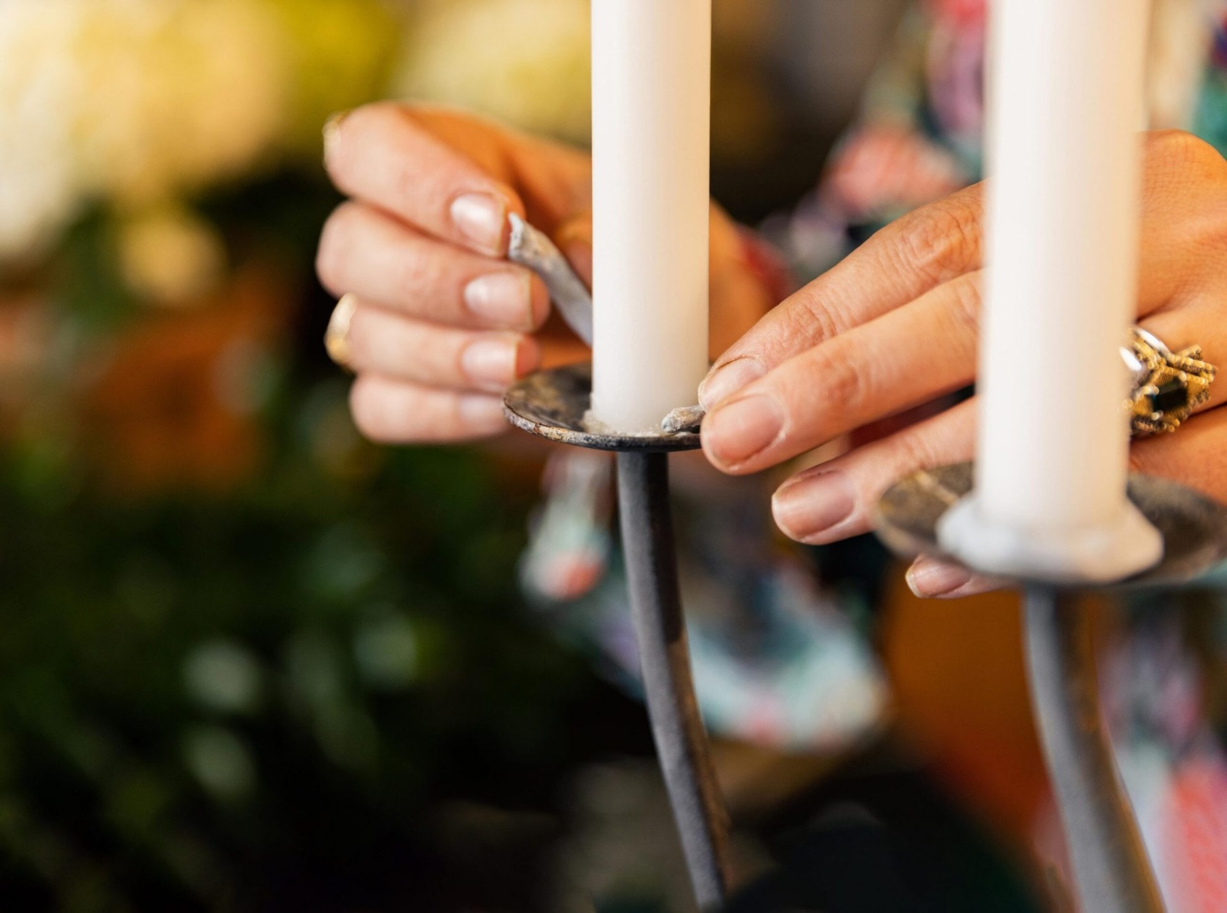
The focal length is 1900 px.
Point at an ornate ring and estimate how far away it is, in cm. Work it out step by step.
Location: (1165, 383)
Edges: (1156, 337), (1169, 432)
Apparent size = √((1169 - 1156)² + (432 - 337)²) = 96 px
True size ≈ 1.9 cm
Distance = focal length × true size / apparent size = 1900 × 1.9 / 96 = 37.6 cm
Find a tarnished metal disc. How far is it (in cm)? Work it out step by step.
Location: (569, 407)
Edges: (508, 390), (694, 449)
Apparent size = √((694 - 508)² + (449 - 390)²) = 195 px
True size ≈ 3.7 cm
Distance = focal length × true size / apparent size = 1900 × 3.7 / 195 = 36.1 cm
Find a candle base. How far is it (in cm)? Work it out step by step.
Location: (1050, 547)
Edges: (937, 538), (1161, 555)
Apparent size = √((1161 - 937)² + (555 - 538)²) = 225 px
True size ≈ 3.4 cm
Distance = focal length × true size / apparent size = 1900 × 3.4 / 225 = 28.7 cm
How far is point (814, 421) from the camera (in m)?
0.351
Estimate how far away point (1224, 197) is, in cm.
41.7
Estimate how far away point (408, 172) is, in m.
0.544
